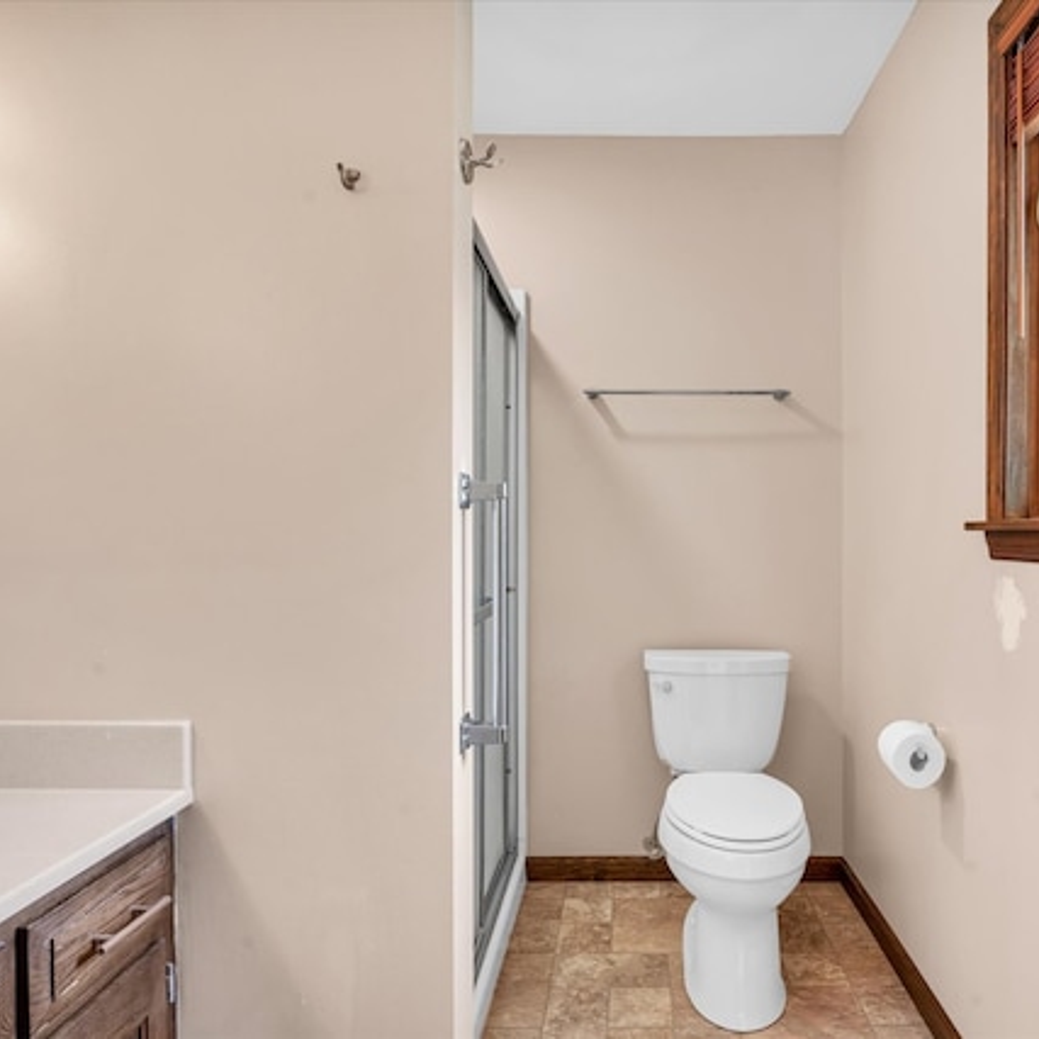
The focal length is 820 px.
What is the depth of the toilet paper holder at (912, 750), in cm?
181.6
